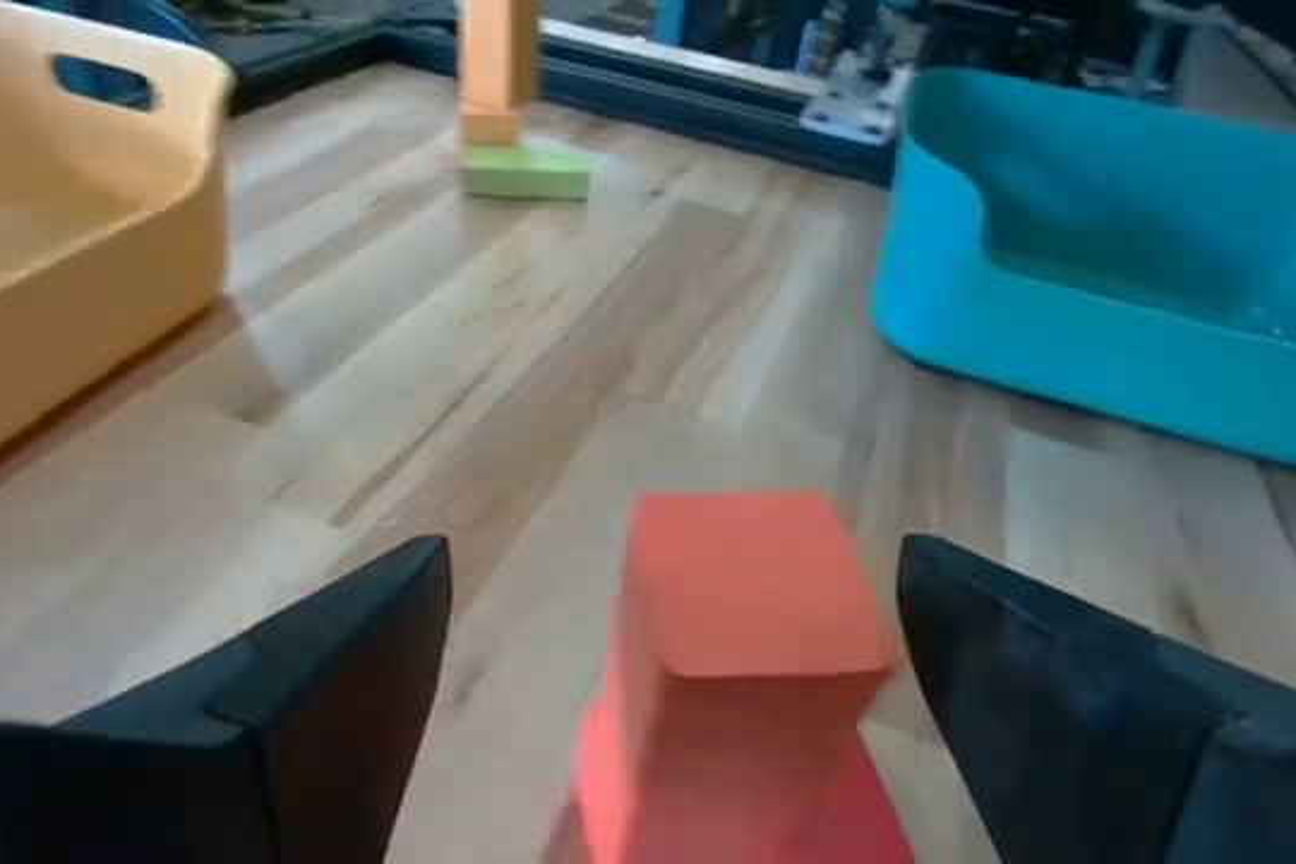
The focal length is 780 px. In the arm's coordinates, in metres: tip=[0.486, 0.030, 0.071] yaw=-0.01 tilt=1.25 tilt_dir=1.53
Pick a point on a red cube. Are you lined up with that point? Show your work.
Red cube: pixel (752, 603)
Spot straight below the gripper: (684, 573)
Error right in the picture ≈ 0.007 m
Error up in the picture ≈ -0.011 m
Picture right, in the arm's axes = (cos(yaw), sin(yaw)) = (cos(-0.01), sin(-0.01)) = (1.000, -0.010)
Picture up, in the arm's axes = (-sin(yaw), cos(yaw)) = (0.010, 1.000)
Move = error right × picture right + error up × picture up = 0.007 × (1.000, -0.010) + (-0.011) × (0.010, 1.000) = (0.007, -0.011) m
New position = tip + move = (0.486, 0.030) + (0.007, -0.011) = (0.493, 0.019) m
Length of the move = √(0.007² + (-0.011)²) = 0.013 m
Lined up (within 0.02 m)? 0.013 < 0.02, so yes
